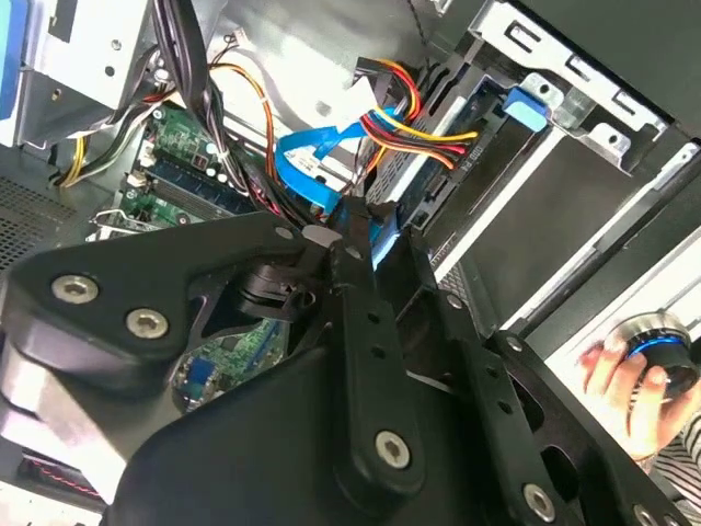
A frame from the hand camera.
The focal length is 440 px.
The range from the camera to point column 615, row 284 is 18.6 cm.
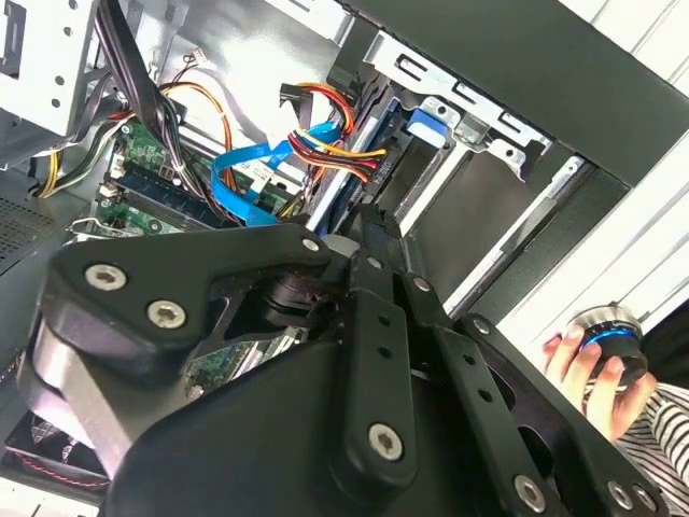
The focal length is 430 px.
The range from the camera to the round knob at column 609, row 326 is 41.2 cm.
